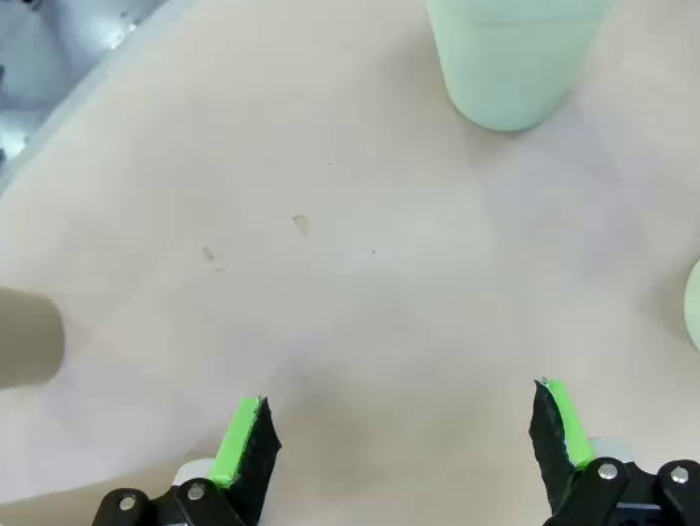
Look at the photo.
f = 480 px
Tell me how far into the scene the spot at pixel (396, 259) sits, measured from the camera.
247 millimetres
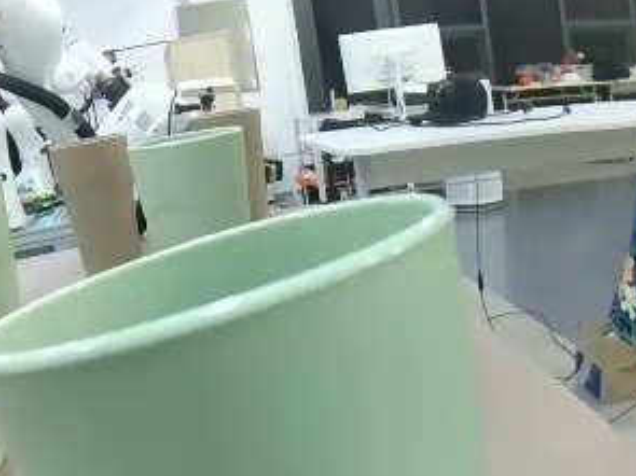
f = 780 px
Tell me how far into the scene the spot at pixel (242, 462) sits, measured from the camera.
79 millimetres
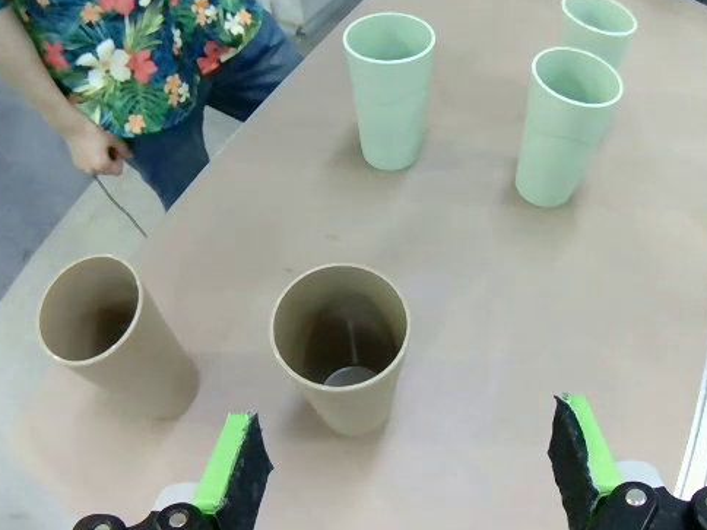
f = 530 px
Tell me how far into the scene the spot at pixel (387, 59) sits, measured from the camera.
527 millimetres
